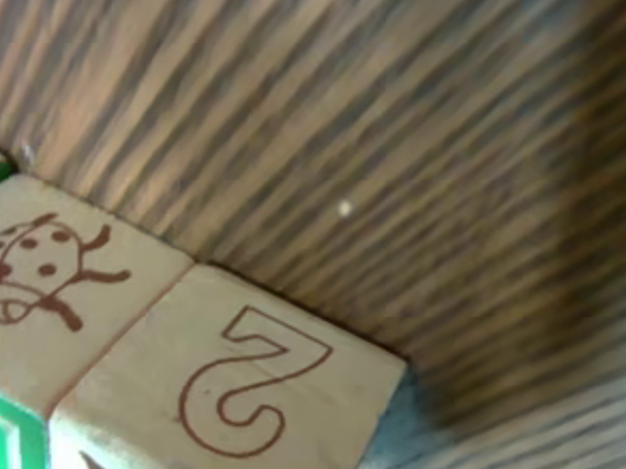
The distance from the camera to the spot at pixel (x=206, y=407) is 3 in.
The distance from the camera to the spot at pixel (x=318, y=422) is 3 in.
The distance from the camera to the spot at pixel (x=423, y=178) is 3 in.
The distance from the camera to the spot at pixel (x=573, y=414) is 3 in.
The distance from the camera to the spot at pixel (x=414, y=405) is 4 in.
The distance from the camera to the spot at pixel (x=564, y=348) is 3 in.
